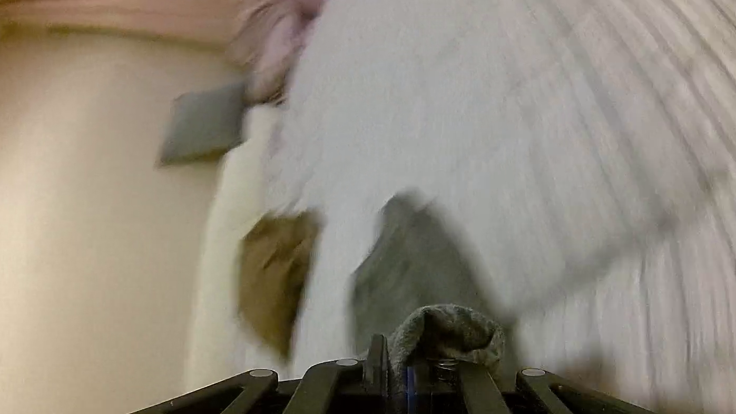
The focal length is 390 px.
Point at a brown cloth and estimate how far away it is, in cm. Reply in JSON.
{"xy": [276, 270], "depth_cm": 71.7}
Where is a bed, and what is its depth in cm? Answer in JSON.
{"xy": [608, 97], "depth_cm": 17.8}
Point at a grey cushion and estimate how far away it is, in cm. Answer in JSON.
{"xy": [207, 128], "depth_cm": 149.7}
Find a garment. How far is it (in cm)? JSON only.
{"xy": [423, 265], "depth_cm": 30.2}
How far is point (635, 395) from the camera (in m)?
0.134
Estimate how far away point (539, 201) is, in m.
0.215
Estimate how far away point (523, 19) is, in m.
0.262
